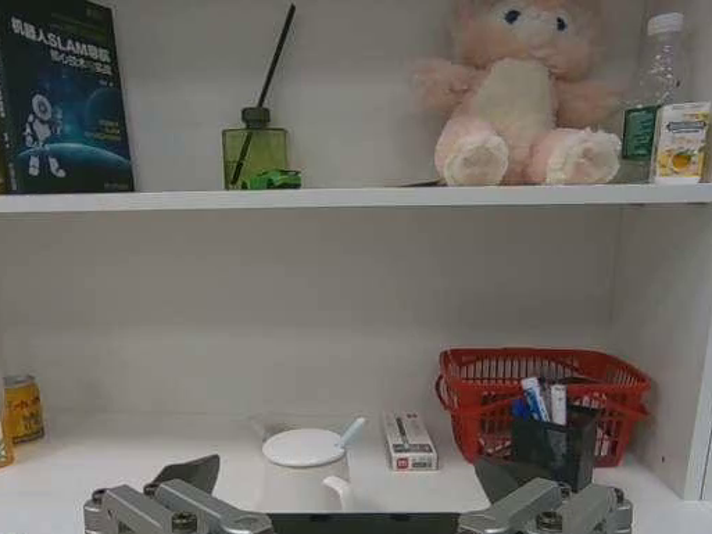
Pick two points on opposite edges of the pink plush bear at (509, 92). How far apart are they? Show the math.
Actual span ≈ 21.9 cm
Opposite edges: (422, 93), (611, 91)
Apparent span = √((611 − 422)² + (93 − 91)²) = 189 px
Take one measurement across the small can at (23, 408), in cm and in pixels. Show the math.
Actual span ≈ 9.4 cm
Opposite edges: (21, 376), (26, 441)
Apparent span = √((26 − 21)² + (441 − 376)²) = 65 px
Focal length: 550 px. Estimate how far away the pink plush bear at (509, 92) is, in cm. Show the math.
Distance from the camera = focal length × actual span / apparent span = 550 × 21.9 / 189 = 63.7 cm
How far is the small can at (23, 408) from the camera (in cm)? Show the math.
Distance from the camera = focal length × actual span / apparent span = 550 × 9.4 / 65 = 79.5 cm
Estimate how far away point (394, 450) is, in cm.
70.4
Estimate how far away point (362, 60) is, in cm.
75.3
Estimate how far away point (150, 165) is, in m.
0.811
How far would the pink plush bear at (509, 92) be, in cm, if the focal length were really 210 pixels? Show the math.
Distance from the camera = focal length × actual span / apparent span = 210 × 21.9 / 189 = 24.3 cm
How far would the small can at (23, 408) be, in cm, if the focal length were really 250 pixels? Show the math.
Distance from the camera = focal length × actual span / apparent span = 250 × 9.4 / 65 = 36.2 cm
